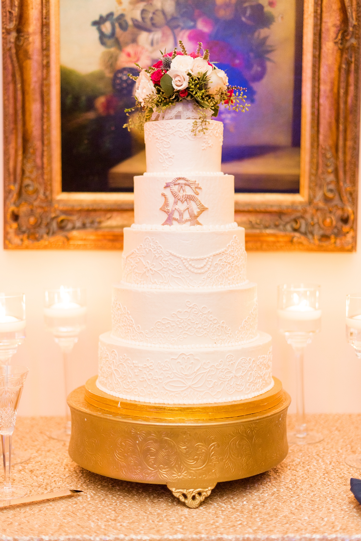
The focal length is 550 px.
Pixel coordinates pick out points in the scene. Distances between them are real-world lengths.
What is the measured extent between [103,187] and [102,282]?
0.68 metres

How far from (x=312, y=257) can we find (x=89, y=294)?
1.64 meters

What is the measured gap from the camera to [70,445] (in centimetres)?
307

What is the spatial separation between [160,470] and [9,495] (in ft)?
2.56

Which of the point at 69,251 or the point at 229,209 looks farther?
the point at 69,251

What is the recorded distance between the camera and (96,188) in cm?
383

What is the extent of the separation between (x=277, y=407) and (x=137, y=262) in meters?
1.08

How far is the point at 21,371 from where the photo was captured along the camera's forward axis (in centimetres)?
279

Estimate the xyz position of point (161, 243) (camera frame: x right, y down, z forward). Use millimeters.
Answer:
(-101, -142, 2852)

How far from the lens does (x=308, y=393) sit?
4.09 meters

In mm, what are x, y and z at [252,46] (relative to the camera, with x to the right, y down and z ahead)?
(485, -1518, 3705)

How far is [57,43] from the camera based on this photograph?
3.70 metres

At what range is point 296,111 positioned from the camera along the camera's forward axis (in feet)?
12.4

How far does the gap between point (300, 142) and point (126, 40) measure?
1374mm

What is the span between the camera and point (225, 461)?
8.89 ft

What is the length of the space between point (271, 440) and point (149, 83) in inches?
79.0

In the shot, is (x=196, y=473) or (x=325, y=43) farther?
(x=325, y=43)

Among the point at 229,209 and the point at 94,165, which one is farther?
the point at 94,165

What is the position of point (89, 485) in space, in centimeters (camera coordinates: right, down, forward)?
(-49, 115, 294)

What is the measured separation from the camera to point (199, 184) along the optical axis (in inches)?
113

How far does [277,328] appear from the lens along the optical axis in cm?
370
